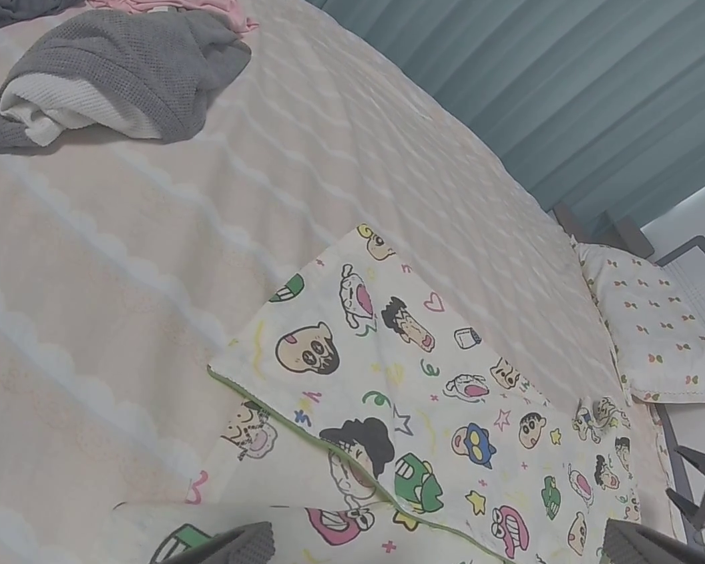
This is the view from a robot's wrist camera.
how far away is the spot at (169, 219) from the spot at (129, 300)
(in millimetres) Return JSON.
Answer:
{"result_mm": 73}
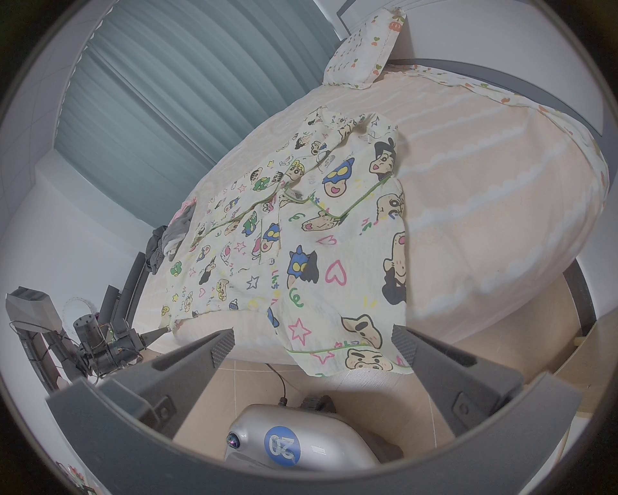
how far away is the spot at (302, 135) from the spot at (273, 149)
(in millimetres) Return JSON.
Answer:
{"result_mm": 170}
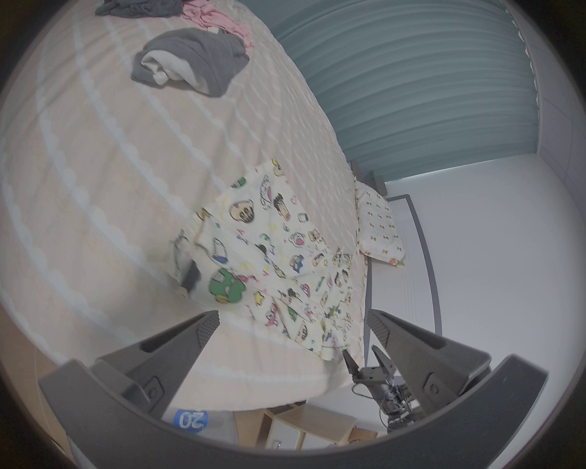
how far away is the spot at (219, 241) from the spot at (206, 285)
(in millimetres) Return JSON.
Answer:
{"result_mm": 57}
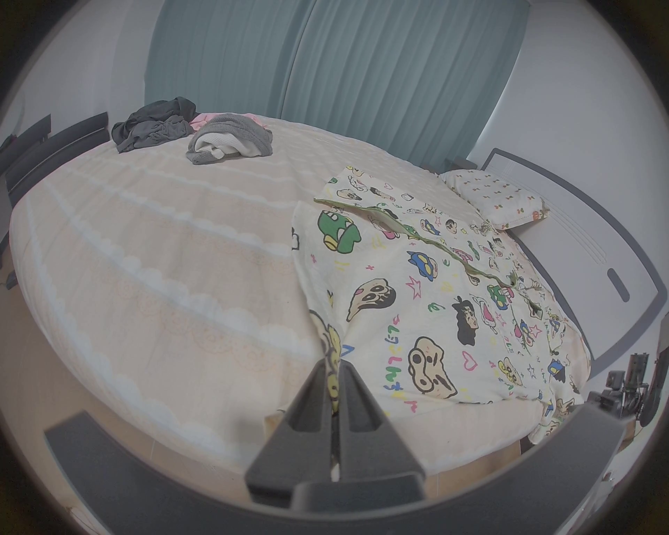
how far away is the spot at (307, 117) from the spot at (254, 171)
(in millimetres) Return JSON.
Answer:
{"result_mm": 1411}
